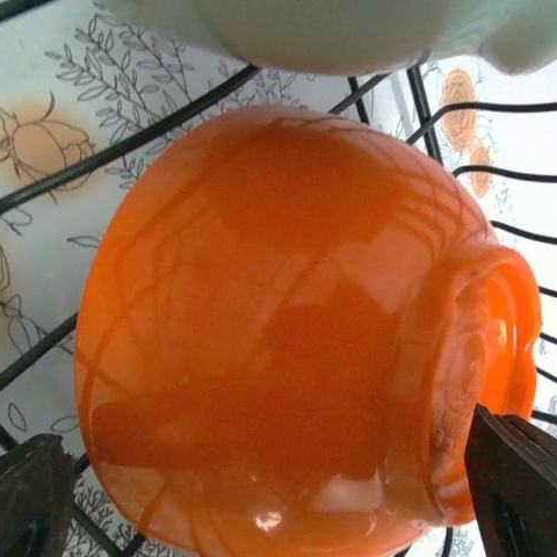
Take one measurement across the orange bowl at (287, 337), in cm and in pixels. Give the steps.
True size ≈ 10.0 cm
Edge pixels: (79, 317), (533, 357)
Size in pixels = √((533 − 79)² + (357 − 317)²) = 456 px
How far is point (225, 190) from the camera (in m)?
0.094
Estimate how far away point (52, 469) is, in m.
0.085
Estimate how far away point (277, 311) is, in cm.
8.8
